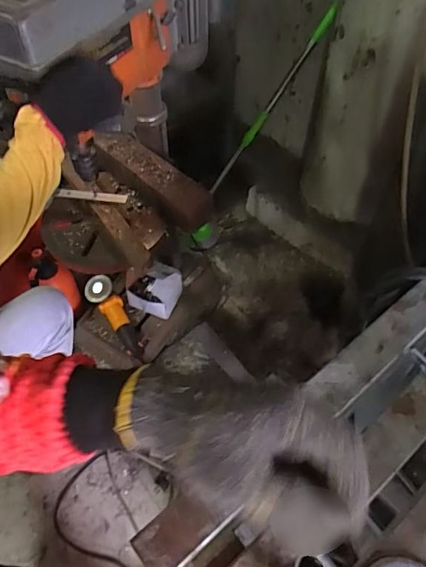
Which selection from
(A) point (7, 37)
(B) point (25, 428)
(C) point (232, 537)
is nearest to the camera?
(B) point (25, 428)

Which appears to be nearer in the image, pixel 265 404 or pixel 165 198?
pixel 265 404

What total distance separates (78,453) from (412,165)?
35.37 inches

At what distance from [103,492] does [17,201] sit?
0.923 m

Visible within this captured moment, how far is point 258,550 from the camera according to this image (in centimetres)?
43.1

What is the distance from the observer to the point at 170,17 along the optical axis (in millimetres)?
811

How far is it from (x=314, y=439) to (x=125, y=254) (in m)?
0.716

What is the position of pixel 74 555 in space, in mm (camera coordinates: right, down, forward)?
(-349, 682, 1115)

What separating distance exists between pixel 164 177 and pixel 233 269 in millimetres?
684

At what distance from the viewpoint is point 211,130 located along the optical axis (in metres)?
1.526

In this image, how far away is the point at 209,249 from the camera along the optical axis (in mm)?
1644

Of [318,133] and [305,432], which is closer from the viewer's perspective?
[305,432]

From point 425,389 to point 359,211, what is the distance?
101.4 centimetres

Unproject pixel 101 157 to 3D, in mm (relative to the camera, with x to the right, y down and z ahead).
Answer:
(-266, -299, 1028)

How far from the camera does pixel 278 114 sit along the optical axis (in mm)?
1611

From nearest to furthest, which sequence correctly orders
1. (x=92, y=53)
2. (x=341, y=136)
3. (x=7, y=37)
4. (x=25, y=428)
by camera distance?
1. (x=25, y=428)
2. (x=7, y=37)
3. (x=92, y=53)
4. (x=341, y=136)

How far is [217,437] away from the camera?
0.262 m

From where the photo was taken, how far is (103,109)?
0.697m

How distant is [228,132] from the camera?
153.5 centimetres

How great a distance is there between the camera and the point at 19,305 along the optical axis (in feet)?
3.209

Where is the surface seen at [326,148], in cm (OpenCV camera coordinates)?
(35.2, -42.3, 139.8)

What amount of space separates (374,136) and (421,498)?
105.3cm

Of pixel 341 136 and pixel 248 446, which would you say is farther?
pixel 341 136
